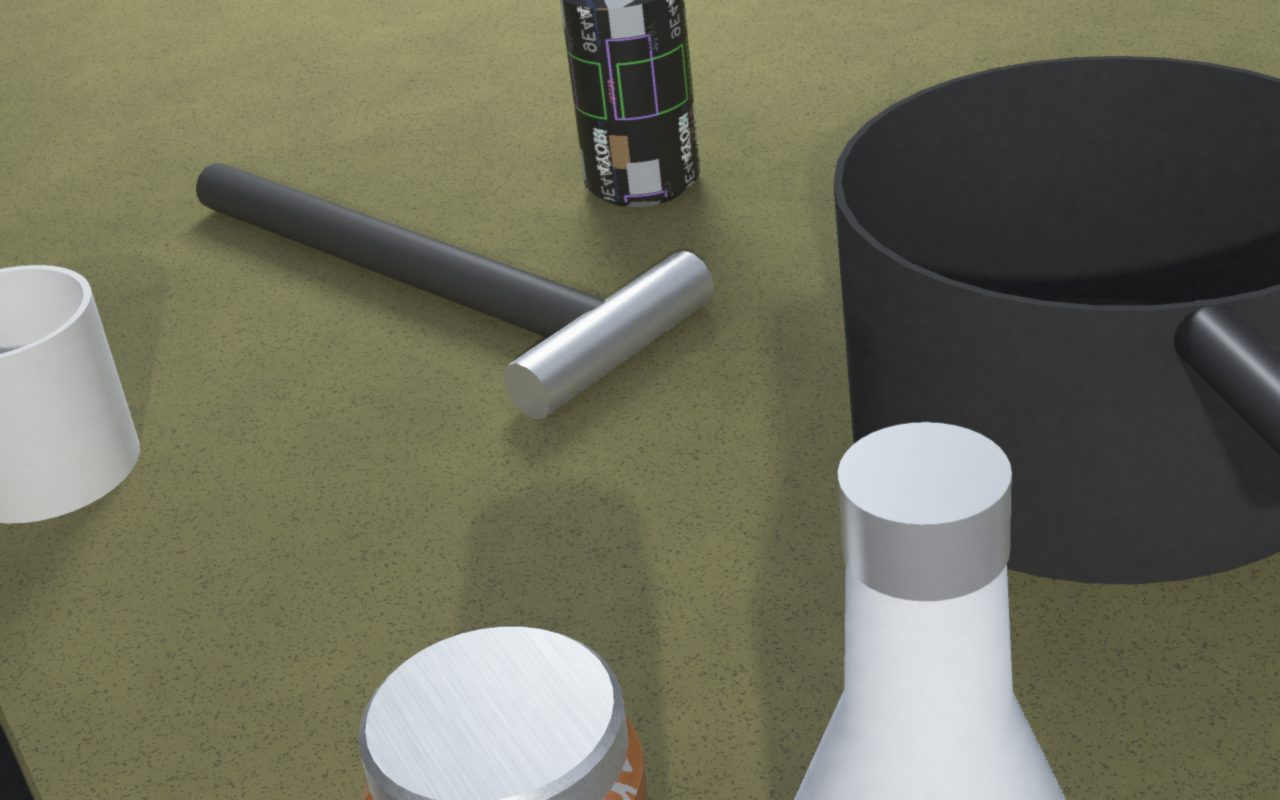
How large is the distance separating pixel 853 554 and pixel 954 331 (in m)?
0.296

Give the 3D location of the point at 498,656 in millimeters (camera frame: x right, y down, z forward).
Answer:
(-33, 60, 417)

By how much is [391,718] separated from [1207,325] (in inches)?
11.48

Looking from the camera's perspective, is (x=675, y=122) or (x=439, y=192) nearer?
(x=675, y=122)

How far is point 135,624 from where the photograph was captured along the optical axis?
2.188 ft

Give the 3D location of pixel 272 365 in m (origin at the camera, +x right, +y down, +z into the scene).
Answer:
(-0.168, -0.016, 0.813)

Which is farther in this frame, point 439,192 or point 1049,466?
point 439,192

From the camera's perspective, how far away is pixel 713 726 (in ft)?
1.939

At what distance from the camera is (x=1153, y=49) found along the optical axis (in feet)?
3.284

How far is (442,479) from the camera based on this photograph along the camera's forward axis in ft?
2.377

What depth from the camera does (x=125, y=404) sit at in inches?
29.65

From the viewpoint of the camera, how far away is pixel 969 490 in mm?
306

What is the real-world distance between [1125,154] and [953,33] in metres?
0.327

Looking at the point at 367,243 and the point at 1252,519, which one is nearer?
the point at 1252,519

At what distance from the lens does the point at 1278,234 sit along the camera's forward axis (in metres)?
0.717

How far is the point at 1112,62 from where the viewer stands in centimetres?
72.3

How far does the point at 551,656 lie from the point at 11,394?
36.7 centimetres
